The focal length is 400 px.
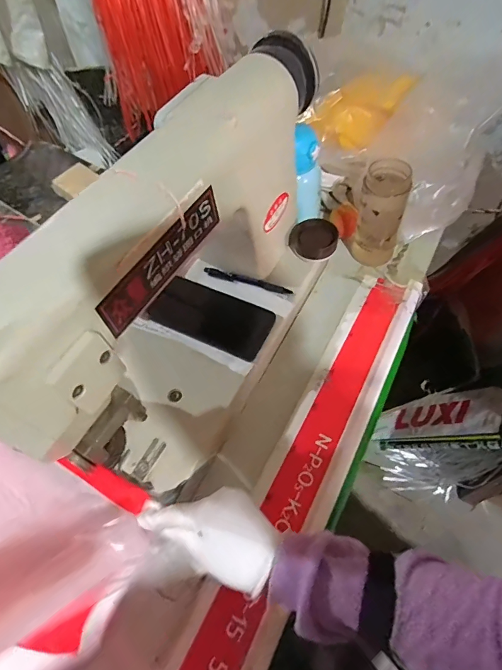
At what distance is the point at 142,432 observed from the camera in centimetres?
47.2

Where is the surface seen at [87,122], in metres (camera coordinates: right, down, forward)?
(-0.521, -0.679, 1.269)

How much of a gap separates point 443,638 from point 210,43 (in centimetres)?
102.3

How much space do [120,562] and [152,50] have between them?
3.098ft

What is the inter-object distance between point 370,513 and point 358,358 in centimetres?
67.3

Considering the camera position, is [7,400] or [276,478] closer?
[7,400]

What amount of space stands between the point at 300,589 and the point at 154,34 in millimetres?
994

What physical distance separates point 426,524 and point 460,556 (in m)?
0.10

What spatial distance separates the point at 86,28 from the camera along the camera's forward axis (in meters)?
1.07

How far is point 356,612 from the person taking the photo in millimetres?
326

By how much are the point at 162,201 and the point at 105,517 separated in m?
0.32

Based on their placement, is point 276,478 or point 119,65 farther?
point 119,65

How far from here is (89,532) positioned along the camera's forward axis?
0.40 m

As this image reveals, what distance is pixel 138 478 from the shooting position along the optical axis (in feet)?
1.45

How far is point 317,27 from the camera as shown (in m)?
0.79

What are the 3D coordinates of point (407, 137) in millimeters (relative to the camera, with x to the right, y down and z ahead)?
(244, -307, 611)

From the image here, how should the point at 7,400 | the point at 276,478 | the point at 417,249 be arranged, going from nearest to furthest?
the point at 7,400 < the point at 276,478 < the point at 417,249

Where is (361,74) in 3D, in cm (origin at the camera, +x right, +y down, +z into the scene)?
(22.3, -52.7, 79.3)

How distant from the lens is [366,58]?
780 mm

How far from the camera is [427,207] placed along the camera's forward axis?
1.903 ft

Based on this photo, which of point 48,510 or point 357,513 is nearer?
point 48,510

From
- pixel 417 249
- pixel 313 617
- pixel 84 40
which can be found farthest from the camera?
pixel 84 40

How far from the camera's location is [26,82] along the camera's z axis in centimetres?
124.5
